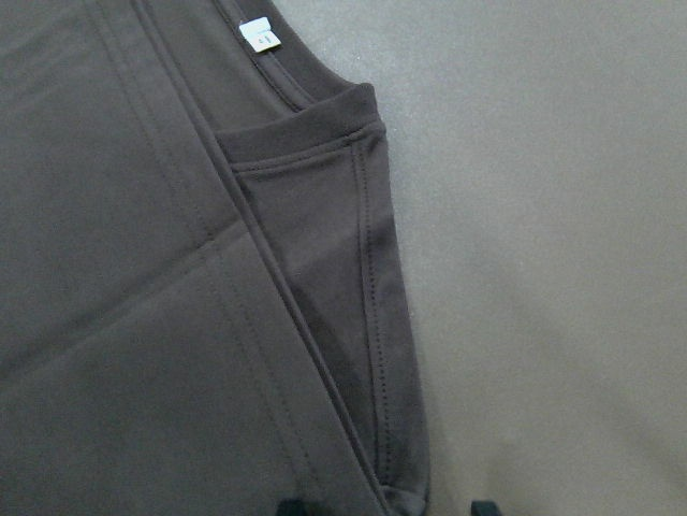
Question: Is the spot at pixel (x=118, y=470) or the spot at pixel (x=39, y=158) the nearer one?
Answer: spot at pixel (x=118, y=470)

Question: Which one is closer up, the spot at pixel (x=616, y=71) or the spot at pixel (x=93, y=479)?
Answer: spot at pixel (x=93, y=479)

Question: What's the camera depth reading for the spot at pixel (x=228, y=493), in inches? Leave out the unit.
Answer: 6.4

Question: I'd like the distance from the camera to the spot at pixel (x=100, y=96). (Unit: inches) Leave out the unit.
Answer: 8.9

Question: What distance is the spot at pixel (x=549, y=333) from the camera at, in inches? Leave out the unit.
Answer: 6.7

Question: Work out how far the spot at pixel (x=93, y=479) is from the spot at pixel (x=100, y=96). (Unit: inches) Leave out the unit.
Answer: 6.3

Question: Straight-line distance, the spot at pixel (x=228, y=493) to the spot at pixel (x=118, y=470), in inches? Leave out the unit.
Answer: 1.6

